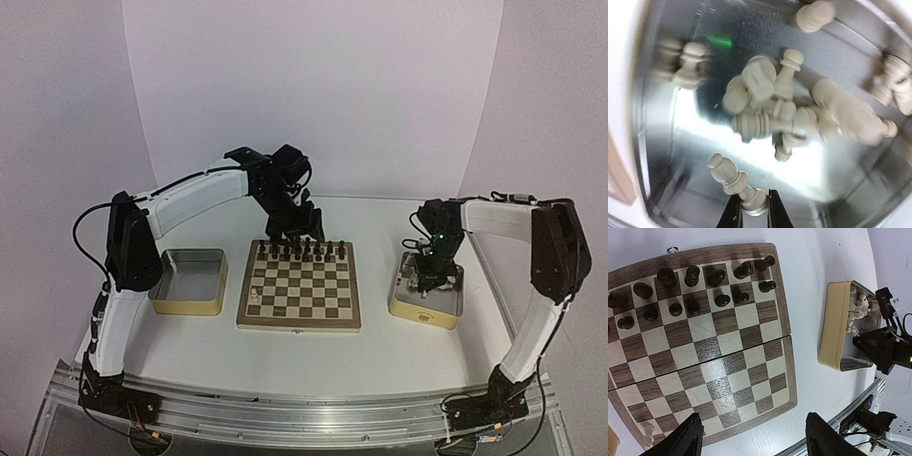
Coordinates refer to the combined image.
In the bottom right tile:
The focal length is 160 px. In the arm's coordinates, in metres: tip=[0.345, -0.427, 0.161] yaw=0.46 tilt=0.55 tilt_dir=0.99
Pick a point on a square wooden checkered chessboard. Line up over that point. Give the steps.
Square wooden checkered chessboard: pixel (717, 356)
Spot straight below the gripper: (710, 365)
Offset right in the picture ≈ 0.011 m
Offset up in the picture ≈ 0.011 m
Picture right, in the arm's axes = (cos(yaw), sin(yaw)) = (cos(0.46), sin(0.46)) = (0.896, 0.444)
Picture up, in the arm's axes = (-sin(yaw), cos(yaw)) = (-0.444, 0.896)
Move = offset right × picture right + offset up × picture up = 0.011 × (0.896, 0.444) + 0.011 × (-0.444, 0.896) = (0.005, 0.015) m
Target = tip + move = (0.345, -0.427) + (0.005, 0.015) = (0.350, -0.412) m
Length of the move = √(0.005² + 0.015²) = 0.016 m
Lined up before the move (within 0.02 m)? 0.016 < 0.02, so yes
